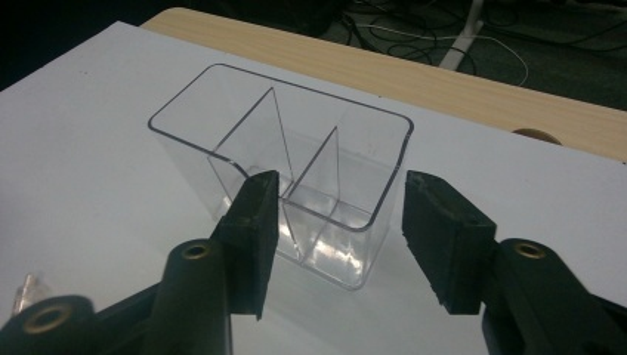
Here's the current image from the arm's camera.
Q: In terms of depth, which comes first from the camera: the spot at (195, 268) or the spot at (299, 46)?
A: The spot at (195, 268).
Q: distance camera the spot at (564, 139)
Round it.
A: 29cm.
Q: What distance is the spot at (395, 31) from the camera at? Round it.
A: 149cm.
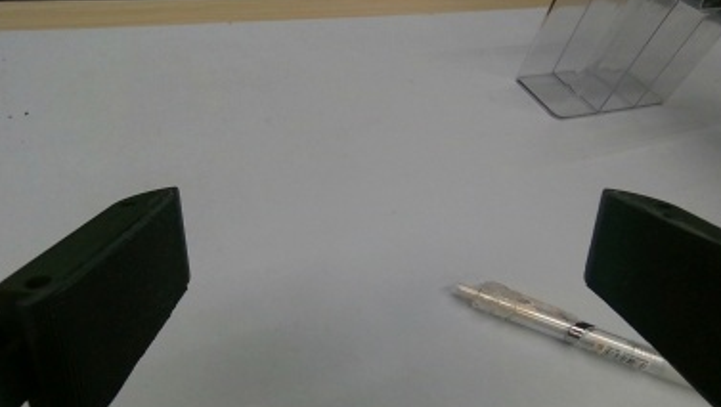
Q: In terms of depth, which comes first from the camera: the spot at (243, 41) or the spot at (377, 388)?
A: The spot at (377, 388).
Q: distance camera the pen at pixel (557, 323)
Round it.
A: 20cm.
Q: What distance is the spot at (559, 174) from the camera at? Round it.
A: 28cm.
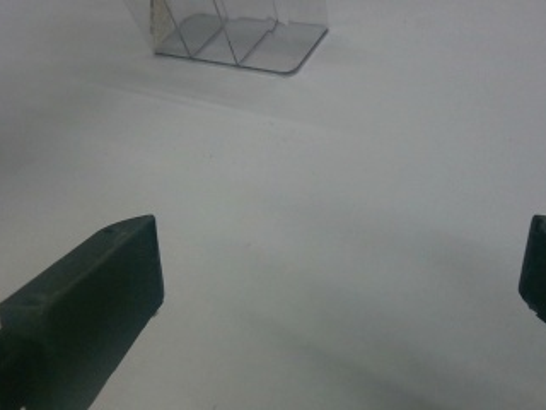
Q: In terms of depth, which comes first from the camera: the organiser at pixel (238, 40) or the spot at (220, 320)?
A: The spot at (220, 320).
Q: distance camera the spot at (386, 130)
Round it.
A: 19cm.
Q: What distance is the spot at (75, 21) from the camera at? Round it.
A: 37cm.
